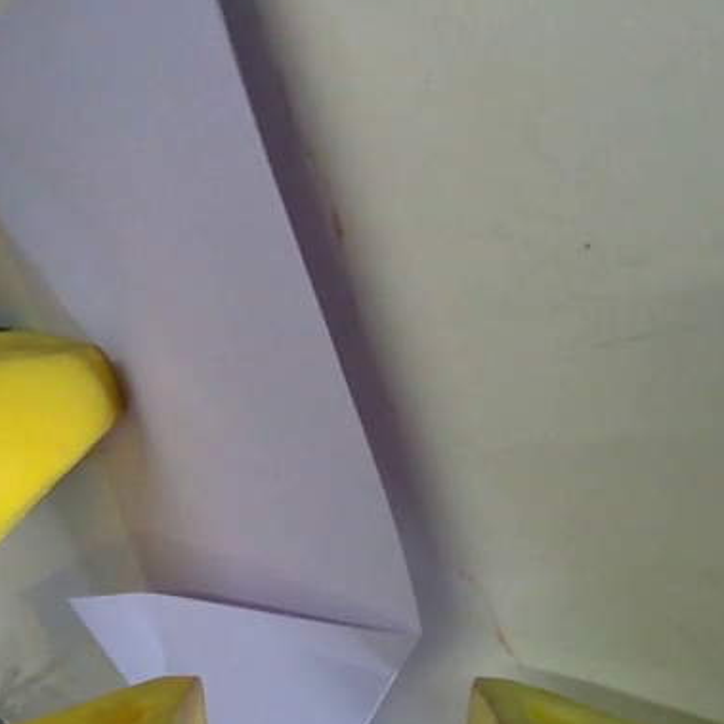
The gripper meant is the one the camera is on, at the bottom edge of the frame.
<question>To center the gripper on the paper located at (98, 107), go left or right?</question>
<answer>left</answer>
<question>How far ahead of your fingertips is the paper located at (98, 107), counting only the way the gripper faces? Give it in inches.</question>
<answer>about 2.2 in</answer>
